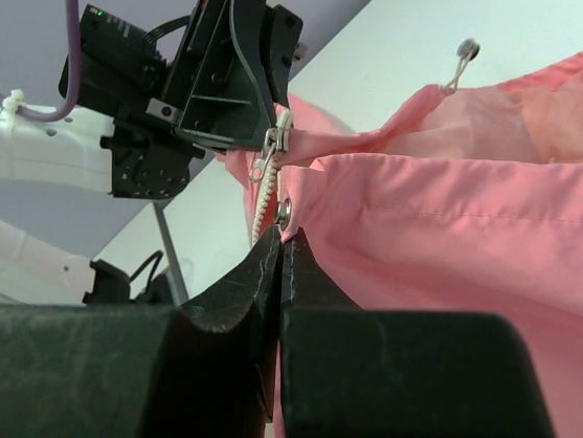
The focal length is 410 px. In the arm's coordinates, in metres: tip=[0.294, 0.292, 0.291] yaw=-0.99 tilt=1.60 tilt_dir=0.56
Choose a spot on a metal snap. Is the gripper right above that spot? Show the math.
Metal snap: at (284, 211)
Where the gripper would land: (489, 401)
Offset right in the picture: about 0.006 m (measured in the arm's xy plane; from this camera angle, the point appears left of the landing spot)
Offset up in the picture: about 0.002 m
Picture right, in the arm's axes = (cos(yaw), sin(yaw)) = (cos(-0.99), sin(-0.99)) = (0.549, -0.836)
Picture up, in the arm's axes = (-sin(yaw), cos(yaw)) = (0.836, 0.549)
Move = offset right * picture right + offset up * picture up = 0.006 * (0.549, -0.836) + 0.002 * (0.836, 0.549) = (0.005, -0.004) m
Goal = tip + move = (0.294, 0.292) + (0.005, -0.004) = (0.299, 0.288) m
Distance to move = sqrt(0.005^2 + (-0.004)^2) = 0.006 m
Lined up (within 0.02 m)? 0.006 < 0.02, so yes
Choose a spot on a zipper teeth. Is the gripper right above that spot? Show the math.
Zipper teeth: at (263, 202)
Where the gripper would land: (489, 401)
Offset right in the picture: about -0.017 m
Offset up in the picture: about 0.028 m
Picture right, in the arm's axes = (cos(yaw), sin(yaw)) = (cos(-0.99), sin(-0.99)) = (0.549, -0.836)
Picture up, in the arm's axes = (-sin(yaw), cos(yaw)) = (0.836, 0.549)
Move = offset right * picture right + offset up * picture up = -0.017 * (0.549, -0.836) + 0.028 * (0.836, 0.549) = (0.014, 0.030) m
Goal = tip + move = (0.294, 0.292) + (0.014, 0.030) = (0.308, 0.322) m
Distance to move = sqrt(0.014^2 + 0.030^2) = 0.033 m
Lined up (within 0.02 m)? 0.033 >= 0.02, so no
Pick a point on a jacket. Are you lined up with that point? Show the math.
Jacket: at (460, 218)
Where the gripper would land: (489, 401)
Offset right in the picture: about 0.051 m (measured in the arm's xy plane; from this camera angle, the point appears left of the landing spot)
Offset up in the picture: about 0.021 m
Picture right, in the arm's axes = (cos(yaw), sin(yaw)) = (cos(-0.99), sin(-0.99)) = (0.549, -0.836)
Picture up, in the arm's axes = (-sin(yaw), cos(yaw)) = (0.836, 0.549)
Move = offset right * picture right + offset up * picture up = 0.051 * (0.549, -0.836) + 0.021 * (0.836, 0.549) = (0.046, -0.031) m
Goal = tip + move = (0.294, 0.292) + (0.046, -0.031) = (0.340, 0.261) m
Distance to move = sqrt(0.046^2 + (-0.031)^2) = 0.055 m
Lined up (within 0.02 m)? 0.055 >= 0.02, so no
